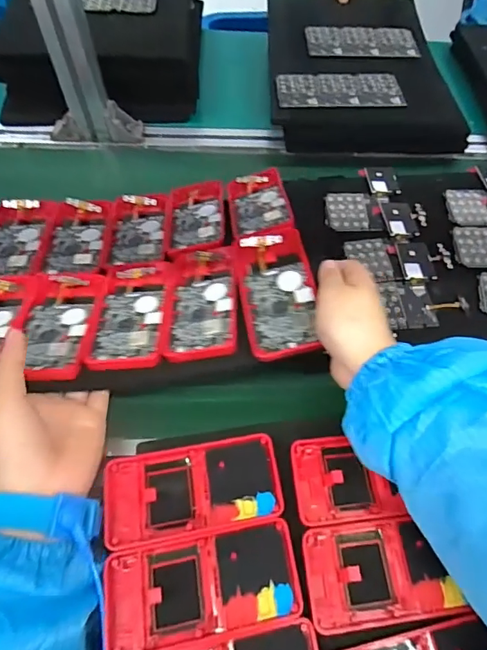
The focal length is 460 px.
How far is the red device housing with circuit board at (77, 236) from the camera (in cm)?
48.4
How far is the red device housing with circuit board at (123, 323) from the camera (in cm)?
41.3
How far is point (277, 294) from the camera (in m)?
0.387
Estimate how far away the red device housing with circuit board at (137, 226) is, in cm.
49.1
